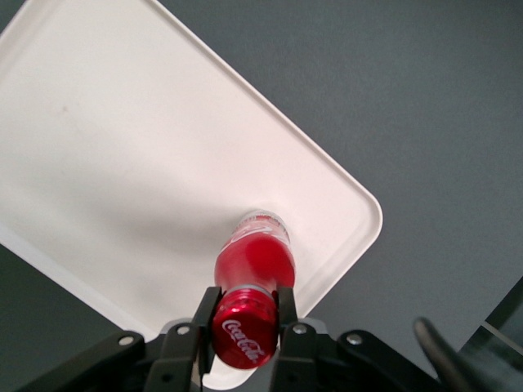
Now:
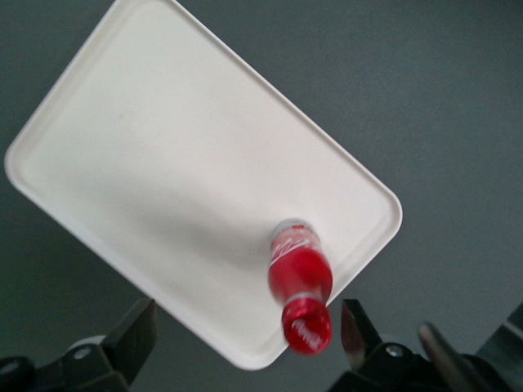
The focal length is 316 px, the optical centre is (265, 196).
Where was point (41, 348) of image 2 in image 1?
out of view
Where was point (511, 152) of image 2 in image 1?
[490, 152]
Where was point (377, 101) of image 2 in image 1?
[356, 96]
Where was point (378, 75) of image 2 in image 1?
[357, 68]
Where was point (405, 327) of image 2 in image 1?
[385, 337]
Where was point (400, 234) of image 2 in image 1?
[380, 239]
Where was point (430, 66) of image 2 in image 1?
[410, 60]
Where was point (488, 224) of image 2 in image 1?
[468, 226]
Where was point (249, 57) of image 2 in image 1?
[215, 44]
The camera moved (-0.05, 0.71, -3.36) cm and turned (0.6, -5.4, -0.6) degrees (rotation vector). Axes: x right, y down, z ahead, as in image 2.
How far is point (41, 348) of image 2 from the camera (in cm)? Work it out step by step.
In image 1: out of view, so can't triangulate
Estimated depth ≈ 36.4 cm
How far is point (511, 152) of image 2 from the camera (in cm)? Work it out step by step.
In image 1: (490, 152)
Lens distortion: small
Corrected for the turn = (490, 152) rotated by (-0.6, 5.4, 0.6) degrees = (538, 155)
Shift in x = 538 - 511 = 27 px
Pixels from centre = 538 - 265 = 273 px
Depth = (focal length * move right - pixels from centre * move ahead) / shift = (316 * (-0.05) - 273 * (-3.36)) / 27 = (-15.8 - (-917.28)) / 27 = 901.48 / 27 = 33.4 cm
